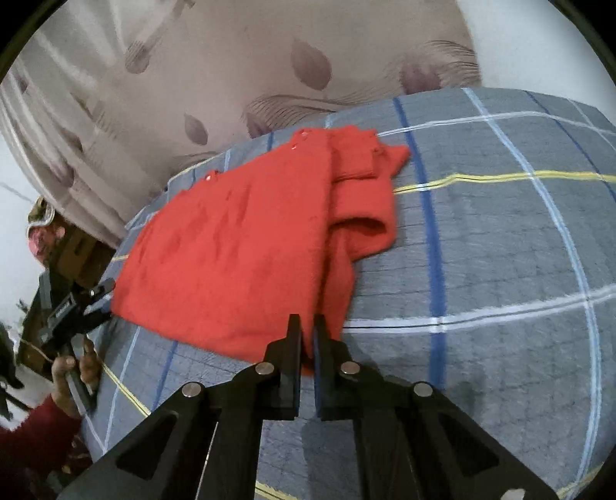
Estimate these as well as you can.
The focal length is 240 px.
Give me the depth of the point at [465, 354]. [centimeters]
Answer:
9.4 centimeters
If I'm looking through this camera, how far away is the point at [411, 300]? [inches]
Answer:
4.9 inches
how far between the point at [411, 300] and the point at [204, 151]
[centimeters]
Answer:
50.7 centimeters
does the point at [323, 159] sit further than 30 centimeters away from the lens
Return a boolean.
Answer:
false
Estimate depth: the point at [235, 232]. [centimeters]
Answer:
20.3 centimeters
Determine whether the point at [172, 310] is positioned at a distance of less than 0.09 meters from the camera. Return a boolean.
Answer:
false
